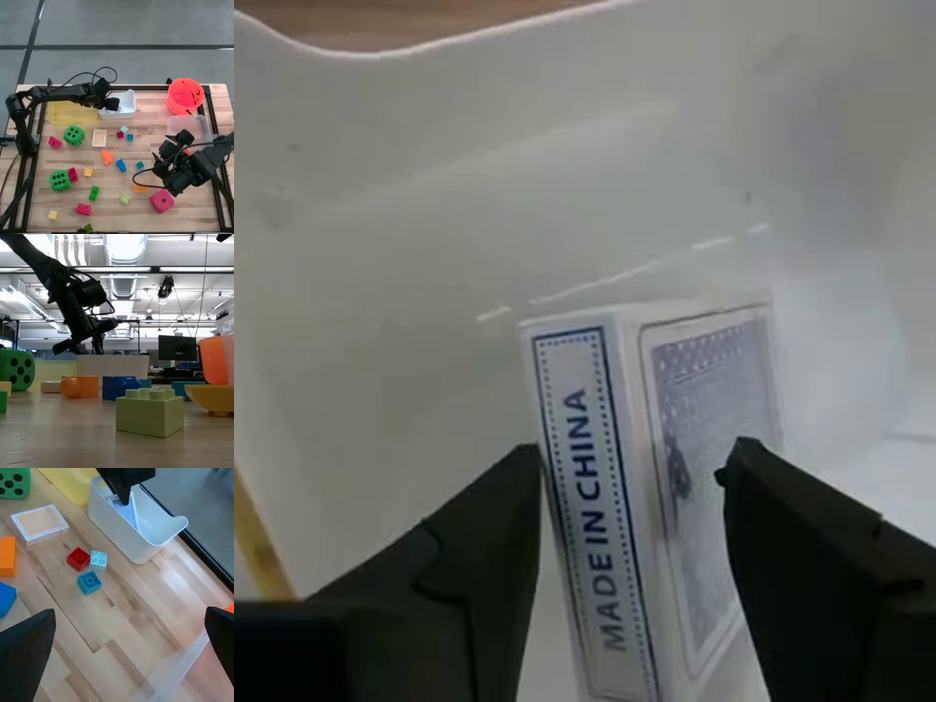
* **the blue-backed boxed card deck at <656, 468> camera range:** 0.10 metres
